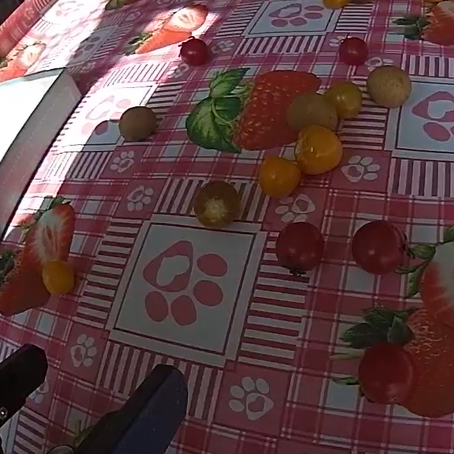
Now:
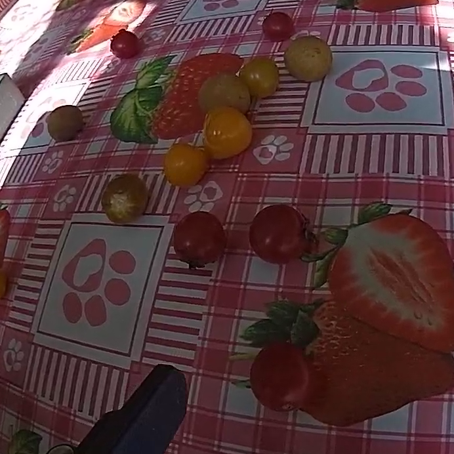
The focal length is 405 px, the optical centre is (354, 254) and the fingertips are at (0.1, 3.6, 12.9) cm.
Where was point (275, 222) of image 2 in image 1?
[377, 237]
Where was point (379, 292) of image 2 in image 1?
out of view
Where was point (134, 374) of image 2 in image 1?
[229, 372]
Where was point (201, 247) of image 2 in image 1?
[303, 254]
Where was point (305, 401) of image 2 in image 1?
[406, 396]
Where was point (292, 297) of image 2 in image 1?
[388, 304]
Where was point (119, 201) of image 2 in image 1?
[214, 206]
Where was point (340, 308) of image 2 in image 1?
[431, 315]
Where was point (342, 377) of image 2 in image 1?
[433, 375]
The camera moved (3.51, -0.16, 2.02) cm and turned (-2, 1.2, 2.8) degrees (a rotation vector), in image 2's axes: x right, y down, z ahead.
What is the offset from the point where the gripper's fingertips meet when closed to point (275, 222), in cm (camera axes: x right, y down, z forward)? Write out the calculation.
Match in image 1: (377, 237)
Lens distortion: small
Corrected for the turn = (377, 237) rotated by (2, -1.2, -2.8) degrees = (367, 222)
Shift in x = 367 - 275 = 92 px
Pixels from centre = 367 - 354 = 13 px
Depth = (focal length * move right - pixels from centre * move ahead) / shift = (405 * 3.51 - 13 * 2.02) / 92 = (1421.55 - 26.26) / 92 = 1395.29 / 92 = 15.2 cm
Right of the camera = (x - centre x) * depth / focal length = (275 - 354) * 15.2 / 405 = -3.0 cm
Down from the camera = (y - centre y) * depth / focal length = (222 - 254) * 15.2 / 405 = -1.2 cm
From the fingertips = (right, down, depth) - fingertips = (-3.0, -1.2, 15.2) - (0.1, 3.6, 12.9) = (-3.1, -4.8, 2.3) cm
Would the fingertips close on that exact spot? no
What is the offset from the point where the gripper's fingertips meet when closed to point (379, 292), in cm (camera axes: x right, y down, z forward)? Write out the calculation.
Match in image 1: out of view, so can't triangulate
Depth by eye: about 15.0 cm
Right of the camera = (x - centre x) * depth / focal length = (379 - 354) * 15.0 / 405 = 0.9 cm
Down from the camera = (y - centre y) * depth / focal length = (292 - 254) * 15.0 / 405 = 1.4 cm
From the fingertips = (right, down, depth) - fingertips = (0.9, 1.4, 15.0) - (0.1, 3.6, 12.9) = (0.8, -2.2, 2.1) cm
Would the fingertips close on that exact spot? no
